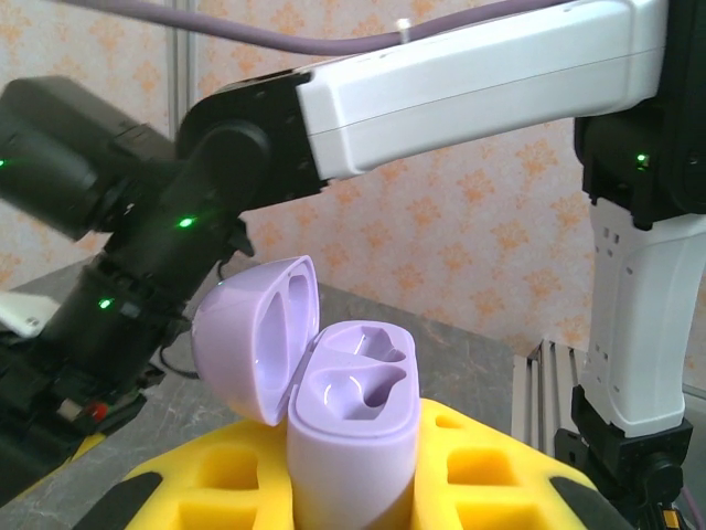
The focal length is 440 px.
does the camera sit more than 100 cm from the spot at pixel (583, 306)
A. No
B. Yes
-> A. No
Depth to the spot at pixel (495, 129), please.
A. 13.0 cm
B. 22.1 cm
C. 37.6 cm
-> B. 22.1 cm
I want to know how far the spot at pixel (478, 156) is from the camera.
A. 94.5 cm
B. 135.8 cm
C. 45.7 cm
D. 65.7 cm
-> D. 65.7 cm
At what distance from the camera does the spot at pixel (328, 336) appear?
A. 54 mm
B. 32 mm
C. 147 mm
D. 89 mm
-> D. 89 mm
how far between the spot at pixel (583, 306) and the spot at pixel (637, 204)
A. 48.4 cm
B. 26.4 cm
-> A. 48.4 cm
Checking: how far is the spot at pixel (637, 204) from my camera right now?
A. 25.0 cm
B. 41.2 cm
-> A. 25.0 cm
